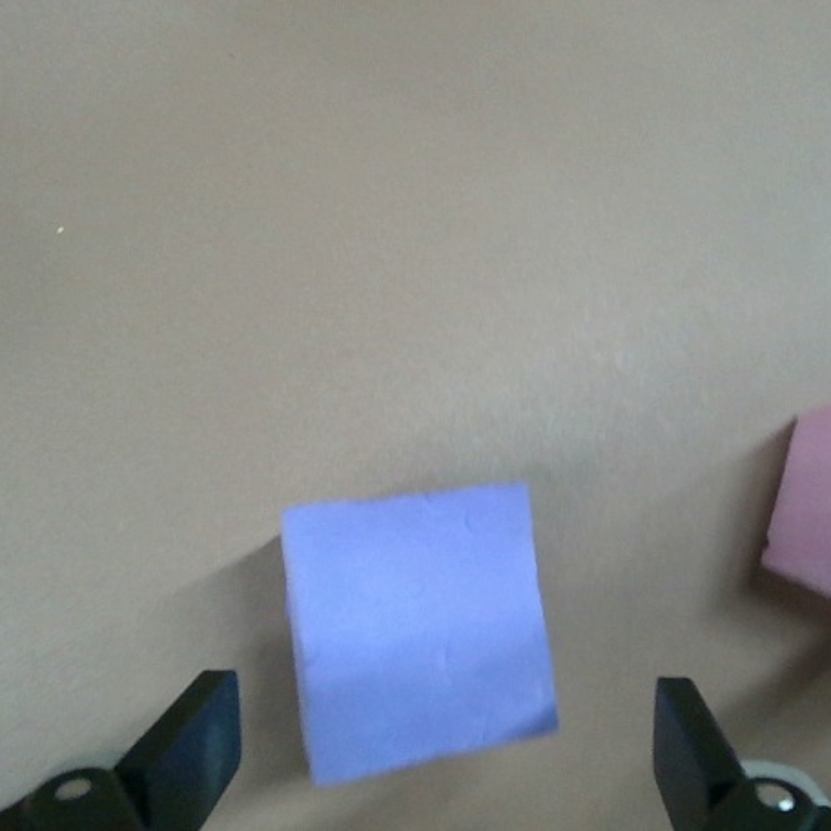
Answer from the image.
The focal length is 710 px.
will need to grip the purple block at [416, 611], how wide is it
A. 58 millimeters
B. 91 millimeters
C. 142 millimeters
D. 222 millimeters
A. 58 millimeters
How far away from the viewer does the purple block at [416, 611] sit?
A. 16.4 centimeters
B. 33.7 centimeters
A. 16.4 centimeters
